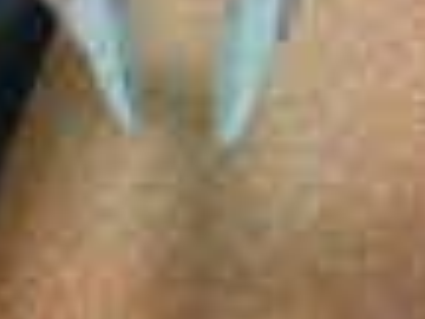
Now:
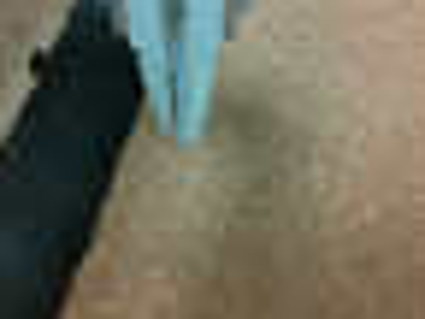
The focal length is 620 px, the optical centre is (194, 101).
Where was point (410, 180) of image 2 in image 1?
[295, 148]
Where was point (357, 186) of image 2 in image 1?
[246, 157]
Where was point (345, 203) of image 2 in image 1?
[234, 175]
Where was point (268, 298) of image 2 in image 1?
[158, 268]
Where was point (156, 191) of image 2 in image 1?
[58, 176]
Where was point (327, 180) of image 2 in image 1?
[219, 154]
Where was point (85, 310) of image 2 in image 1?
out of view
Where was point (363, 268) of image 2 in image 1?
[247, 234]
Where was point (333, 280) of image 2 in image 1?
[219, 247]
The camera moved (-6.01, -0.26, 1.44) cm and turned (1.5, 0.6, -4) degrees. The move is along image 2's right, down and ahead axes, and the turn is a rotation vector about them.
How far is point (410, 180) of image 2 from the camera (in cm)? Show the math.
In image 1: (295, 148)
Lens distortion: small
With the camera's turn undone = (295, 148) rotated by (-1.5, -0.6, 4) degrees = (285, 171)
Shift in x = 285 - 410 = -125 px
Pixels from centre = 285 - 194 = 91 px
Depth = (focal length * move right - pixels from centre * move ahead) / shift = (620 * (-6.01) - 91 * 1.44) / (-125) = (-3726.2 - 131.04) / (-125) = -3857.24 / (-125) = 30.9 cm
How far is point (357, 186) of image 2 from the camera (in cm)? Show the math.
In image 1: (246, 157)
Lens distortion: small
With the camera's turn undone = (246, 157) rotated by (-1.5, -0.6, 4) degrees = (235, 177)
Shift in x = 235 - 357 = -122 px
Pixels from centre = 235 - 194 = 41 px
Depth = (focal length * move right - pixels from centre * move ahead) / shift = (620 * (-6.01) - 41 * 1.44) / (-122) = (-3726.2 - 59.04) / (-122) = -3785.24 / (-122) = 31.0 cm
